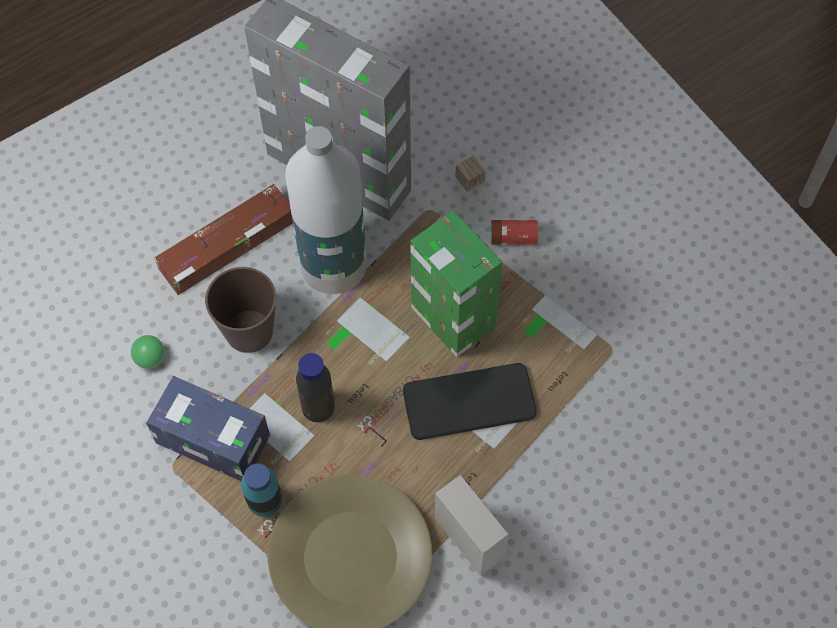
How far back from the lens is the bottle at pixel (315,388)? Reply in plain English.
The distance from the camera to the bottle at pixel (315,388) is 173cm.
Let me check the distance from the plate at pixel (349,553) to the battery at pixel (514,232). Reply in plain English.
Straight-line distance, the plate at pixel (349,553) to the battery at pixel (514,232): 48cm.
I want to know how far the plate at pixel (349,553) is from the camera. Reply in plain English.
Judging by eye, the plate at pixel (349,553) is 174cm from the camera.
